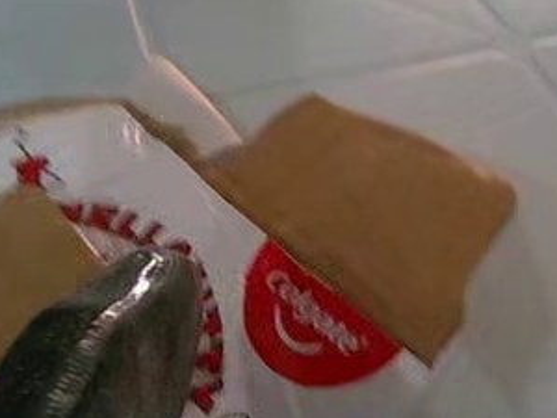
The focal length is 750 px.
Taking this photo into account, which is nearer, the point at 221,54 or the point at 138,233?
the point at 138,233

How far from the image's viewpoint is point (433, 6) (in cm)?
24.7

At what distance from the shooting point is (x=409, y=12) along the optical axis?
243 mm

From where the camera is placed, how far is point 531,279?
16.8 cm

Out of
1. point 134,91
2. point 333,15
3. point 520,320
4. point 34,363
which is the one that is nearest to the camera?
point 34,363

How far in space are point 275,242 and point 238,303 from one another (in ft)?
0.064

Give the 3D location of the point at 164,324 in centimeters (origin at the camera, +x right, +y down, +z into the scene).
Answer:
(-1.3, 1.3, 8.9)

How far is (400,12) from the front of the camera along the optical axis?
0.796 feet

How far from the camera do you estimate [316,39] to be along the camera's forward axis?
22.5 cm

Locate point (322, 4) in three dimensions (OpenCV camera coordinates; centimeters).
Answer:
(1.4, -6.4, 24.0)

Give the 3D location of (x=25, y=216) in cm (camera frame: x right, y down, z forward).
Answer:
(-5.0, 0.2, 16.0)

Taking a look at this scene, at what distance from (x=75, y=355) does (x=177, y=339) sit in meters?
0.023

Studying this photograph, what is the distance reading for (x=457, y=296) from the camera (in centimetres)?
16.0

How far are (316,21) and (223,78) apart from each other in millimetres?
43

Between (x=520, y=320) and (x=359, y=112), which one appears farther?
(x=359, y=112)

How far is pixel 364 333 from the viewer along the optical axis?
0.149 m

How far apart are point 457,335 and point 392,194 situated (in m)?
0.041

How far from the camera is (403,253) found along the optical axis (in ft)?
0.543

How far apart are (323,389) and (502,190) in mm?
79

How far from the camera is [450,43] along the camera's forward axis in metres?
0.232

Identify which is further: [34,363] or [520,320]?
[520,320]

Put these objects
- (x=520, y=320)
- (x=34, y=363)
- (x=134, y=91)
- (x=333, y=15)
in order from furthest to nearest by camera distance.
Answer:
(x=333, y=15), (x=134, y=91), (x=520, y=320), (x=34, y=363)
